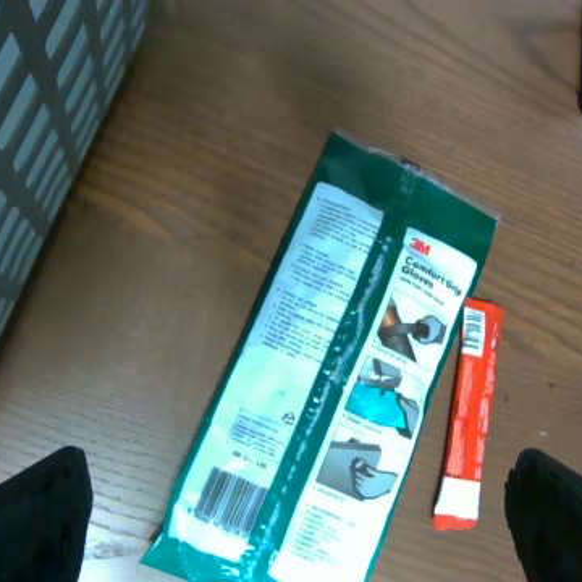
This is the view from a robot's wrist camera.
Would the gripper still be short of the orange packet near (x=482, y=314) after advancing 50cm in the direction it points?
No.
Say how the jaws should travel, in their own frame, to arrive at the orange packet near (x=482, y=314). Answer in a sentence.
Move 13.4cm right, 10.6cm down and 25.7cm forward.
